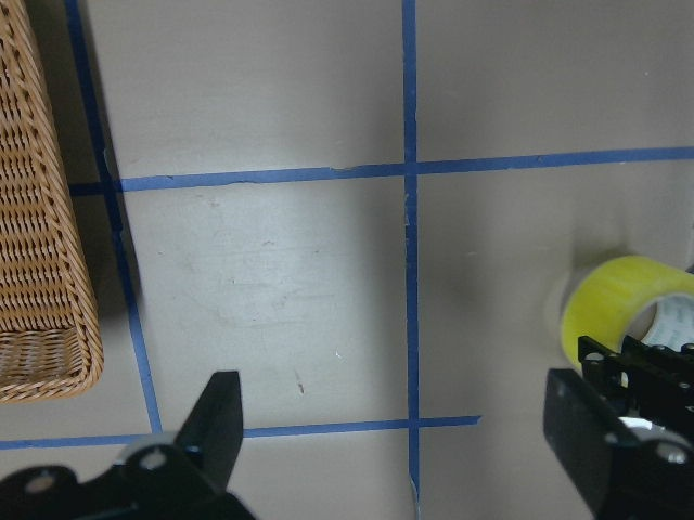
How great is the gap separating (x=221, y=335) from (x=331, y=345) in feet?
0.310

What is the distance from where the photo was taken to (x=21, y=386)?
0.372 m

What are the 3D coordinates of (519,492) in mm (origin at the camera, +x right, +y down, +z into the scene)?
(162, 231, 499)

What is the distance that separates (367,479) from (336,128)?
0.331 meters

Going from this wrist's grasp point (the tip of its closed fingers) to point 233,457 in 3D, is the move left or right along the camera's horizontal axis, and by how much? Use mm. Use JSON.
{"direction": "left", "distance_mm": 44}

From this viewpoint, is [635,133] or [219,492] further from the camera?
[635,133]

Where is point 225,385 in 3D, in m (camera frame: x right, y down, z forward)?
(-0.034, 0.033, 0.132)

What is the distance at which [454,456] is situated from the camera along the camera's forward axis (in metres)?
0.483

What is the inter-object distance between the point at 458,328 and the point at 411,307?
0.152 feet

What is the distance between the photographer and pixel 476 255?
419mm

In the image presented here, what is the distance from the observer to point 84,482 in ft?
0.329

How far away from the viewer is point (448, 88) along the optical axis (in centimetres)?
37.6

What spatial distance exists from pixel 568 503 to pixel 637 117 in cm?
37.2

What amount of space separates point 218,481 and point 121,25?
1.147 feet

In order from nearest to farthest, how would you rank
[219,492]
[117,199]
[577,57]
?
[219,492] → [577,57] → [117,199]

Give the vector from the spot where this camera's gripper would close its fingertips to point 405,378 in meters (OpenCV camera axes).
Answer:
(0.033, 0.069, 0.295)

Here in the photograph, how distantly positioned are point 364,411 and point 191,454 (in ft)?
1.225

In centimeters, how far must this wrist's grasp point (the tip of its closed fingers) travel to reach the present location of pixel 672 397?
21.0

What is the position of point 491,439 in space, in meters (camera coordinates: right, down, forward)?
(0.128, 0.171, 0.478)

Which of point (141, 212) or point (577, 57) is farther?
point (141, 212)

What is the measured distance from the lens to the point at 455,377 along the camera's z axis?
45.5 centimetres

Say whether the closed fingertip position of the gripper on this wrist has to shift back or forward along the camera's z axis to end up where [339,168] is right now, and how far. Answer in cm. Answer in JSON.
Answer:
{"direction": "forward", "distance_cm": 23.4}

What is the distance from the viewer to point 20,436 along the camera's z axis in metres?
0.464

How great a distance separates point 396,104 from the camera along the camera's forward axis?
379mm

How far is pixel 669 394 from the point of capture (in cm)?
28.4

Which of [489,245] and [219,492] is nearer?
[219,492]

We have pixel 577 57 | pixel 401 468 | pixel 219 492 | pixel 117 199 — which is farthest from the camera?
pixel 401 468
